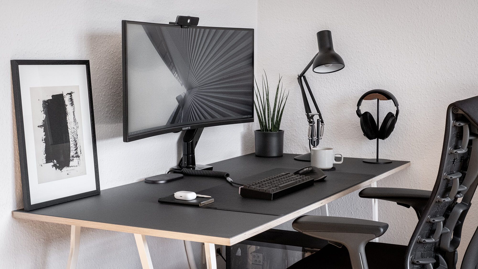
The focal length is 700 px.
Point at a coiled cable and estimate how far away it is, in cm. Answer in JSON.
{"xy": [205, 173], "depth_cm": 255.1}
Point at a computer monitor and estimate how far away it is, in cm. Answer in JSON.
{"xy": [185, 78], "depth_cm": 252.6}
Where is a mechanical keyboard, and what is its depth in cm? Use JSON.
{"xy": [275, 185], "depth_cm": 224.1}
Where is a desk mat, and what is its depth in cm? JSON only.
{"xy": [283, 202], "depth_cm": 214.6}
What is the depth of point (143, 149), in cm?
257.1
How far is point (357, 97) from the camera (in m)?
2.970
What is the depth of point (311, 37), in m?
3.049
